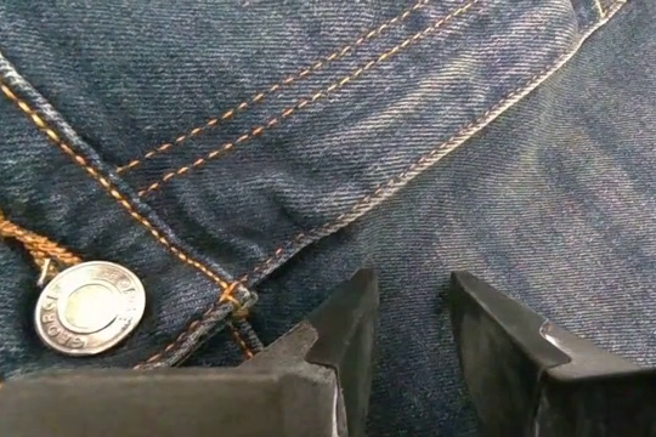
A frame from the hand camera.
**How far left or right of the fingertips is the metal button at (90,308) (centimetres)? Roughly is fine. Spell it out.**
Seven centimetres to the left

